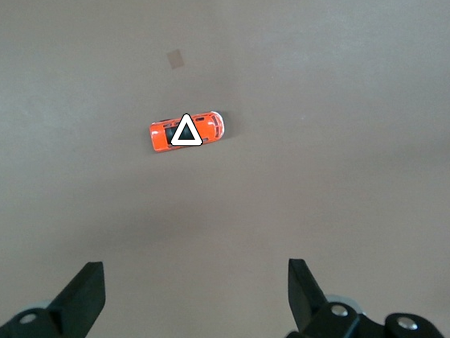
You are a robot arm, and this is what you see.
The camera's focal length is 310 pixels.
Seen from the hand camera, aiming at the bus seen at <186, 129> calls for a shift up.
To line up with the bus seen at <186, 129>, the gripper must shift left.
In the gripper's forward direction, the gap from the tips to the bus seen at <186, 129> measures 13.7 inches.
